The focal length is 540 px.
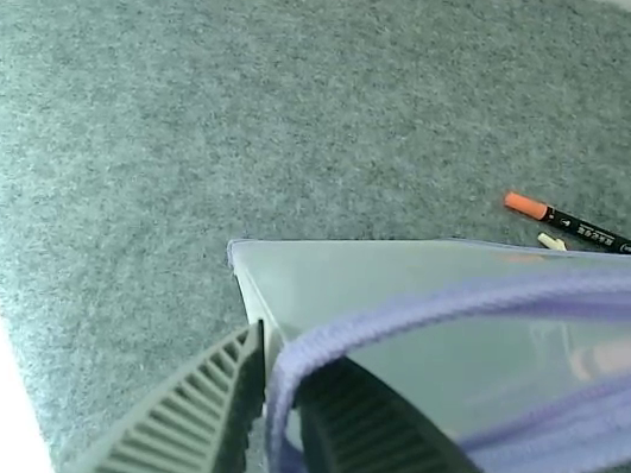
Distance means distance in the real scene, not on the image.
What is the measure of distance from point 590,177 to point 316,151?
193 mm

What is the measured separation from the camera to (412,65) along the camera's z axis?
38.6 centimetres

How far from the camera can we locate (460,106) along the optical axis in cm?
38.0

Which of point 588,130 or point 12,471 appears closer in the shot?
point 12,471

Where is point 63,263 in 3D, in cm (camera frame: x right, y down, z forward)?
(-13.3, 1.4, 28.3)

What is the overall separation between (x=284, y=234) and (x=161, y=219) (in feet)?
0.233

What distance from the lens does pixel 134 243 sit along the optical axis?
0.295m

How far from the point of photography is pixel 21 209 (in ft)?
0.951

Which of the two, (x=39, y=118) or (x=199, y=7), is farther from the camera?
(x=199, y=7)

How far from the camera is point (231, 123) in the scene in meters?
0.338

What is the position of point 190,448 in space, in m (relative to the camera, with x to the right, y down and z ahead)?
(-0.021, 0.036, 0.090)

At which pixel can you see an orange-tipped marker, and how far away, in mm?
(572, 228), 347 mm

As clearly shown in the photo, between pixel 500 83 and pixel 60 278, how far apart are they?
0.321 meters

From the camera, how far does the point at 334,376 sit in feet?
0.385

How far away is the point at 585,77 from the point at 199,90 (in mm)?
289

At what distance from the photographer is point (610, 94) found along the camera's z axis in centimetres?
41.3

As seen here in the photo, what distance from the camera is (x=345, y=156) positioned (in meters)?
0.345

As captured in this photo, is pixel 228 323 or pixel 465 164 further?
pixel 465 164
